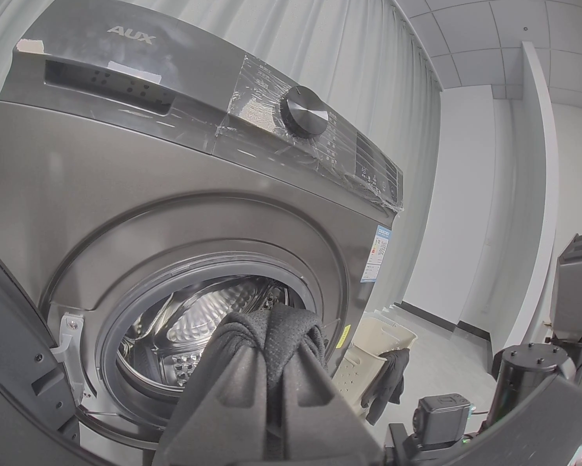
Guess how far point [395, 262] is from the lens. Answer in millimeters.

1911 mm

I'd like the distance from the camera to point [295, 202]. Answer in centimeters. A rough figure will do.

24 cm

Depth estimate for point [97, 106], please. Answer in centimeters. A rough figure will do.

10 cm

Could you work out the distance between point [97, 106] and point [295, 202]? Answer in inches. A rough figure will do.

9 in

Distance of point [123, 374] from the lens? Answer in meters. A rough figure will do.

0.20 m

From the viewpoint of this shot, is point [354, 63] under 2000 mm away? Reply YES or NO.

YES

